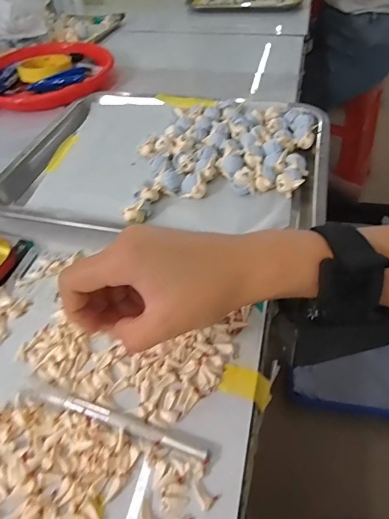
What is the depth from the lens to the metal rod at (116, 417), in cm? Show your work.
Opposite edges: (24, 385), (210, 454)
Real size across the line of sight ~ 13.2 cm
Apparent size = sqrt((210 - 24)**2 + (454 - 385)**2) = 198 px
Focal length ~ 390 px
Distance from the camera = focal length * real size / apparent size = 390 * 13.2 / 198 = 26.0 cm
